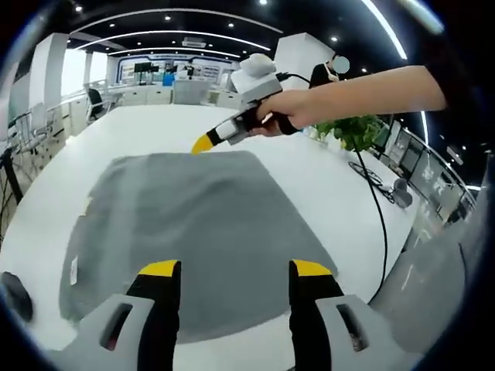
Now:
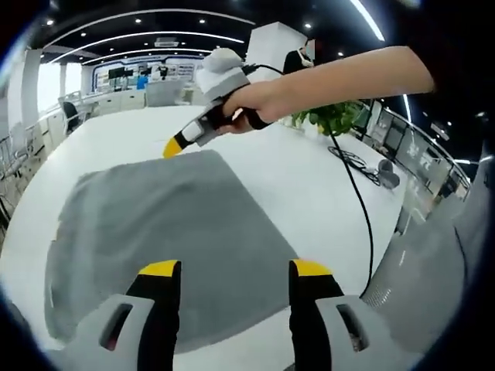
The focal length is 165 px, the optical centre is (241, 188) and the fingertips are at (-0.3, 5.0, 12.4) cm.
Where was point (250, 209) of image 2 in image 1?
[285, 210]
